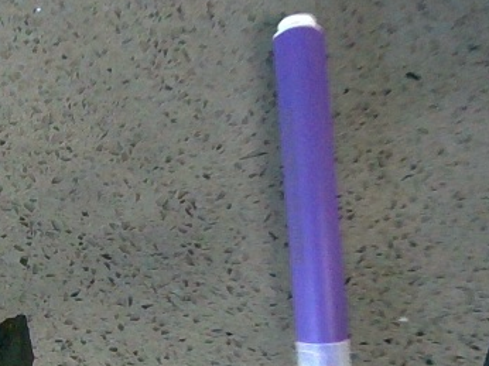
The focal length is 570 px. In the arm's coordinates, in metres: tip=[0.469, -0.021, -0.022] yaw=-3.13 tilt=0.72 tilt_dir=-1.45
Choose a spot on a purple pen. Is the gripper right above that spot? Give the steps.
Purple pen: pixel (301, 60)
Where the gripper would land: (248, 337)
Error right in the picture ≈ 0.016 m
Error up in the picture ≈ 0.081 m
Picture right, in the arm's axes = (cos(yaw), sin(yaw)) = (cos(-3.13), sin(-3.13)) = (-1.000, -0.012)
Picture up, in the arm's axes = (-sin(yaw), cos(yaw)) = (0.012, -1.000)
Move = error right × picture right + error up × picture up = 0.016 × (-1.000, -0.012) + 0.081 × (0.012, -1.000) = (-0.015, -0.081) m
Goal = tip + move = (0.469, -0.021) + (-0.015, -0.081) = (0.454, -0.102) m
Length of the move = √((-0.015)² + (-0.081)²) = 0.082 m
Lined up (within 0.02 m)? 0.082 ≥ 0.02, so no
